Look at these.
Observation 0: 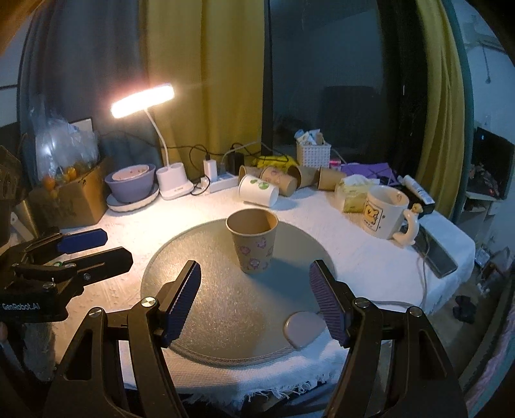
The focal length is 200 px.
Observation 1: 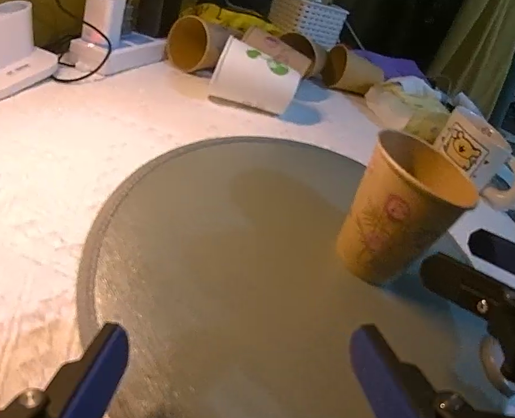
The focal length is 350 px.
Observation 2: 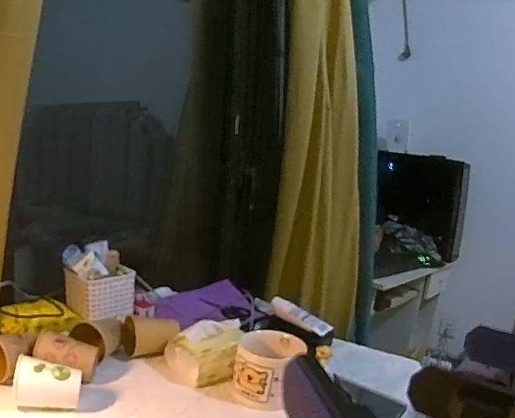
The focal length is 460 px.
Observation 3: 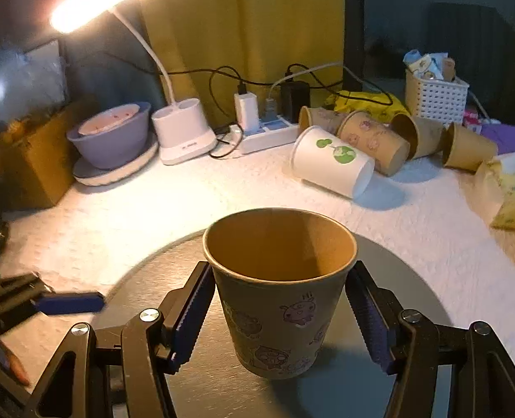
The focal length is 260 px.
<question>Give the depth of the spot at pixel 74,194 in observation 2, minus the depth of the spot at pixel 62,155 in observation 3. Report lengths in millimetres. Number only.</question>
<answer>578</answer>
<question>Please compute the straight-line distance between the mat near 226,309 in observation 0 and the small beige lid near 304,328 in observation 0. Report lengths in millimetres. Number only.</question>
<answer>106</answer>
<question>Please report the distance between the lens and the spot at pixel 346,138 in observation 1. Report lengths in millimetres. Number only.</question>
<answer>381</answer>
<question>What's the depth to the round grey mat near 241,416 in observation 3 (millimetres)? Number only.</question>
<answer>129</answer>
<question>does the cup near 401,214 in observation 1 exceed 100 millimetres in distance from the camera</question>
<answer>yes</answer>
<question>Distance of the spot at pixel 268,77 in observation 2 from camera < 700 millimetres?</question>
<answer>no</answer>
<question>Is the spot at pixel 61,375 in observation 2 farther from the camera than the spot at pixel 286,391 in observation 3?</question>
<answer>yes</answer>
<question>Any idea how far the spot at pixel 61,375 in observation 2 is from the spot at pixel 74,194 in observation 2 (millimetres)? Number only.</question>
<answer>533</answer>
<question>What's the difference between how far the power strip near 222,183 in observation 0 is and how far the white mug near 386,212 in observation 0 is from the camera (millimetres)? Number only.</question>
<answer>261</answer>
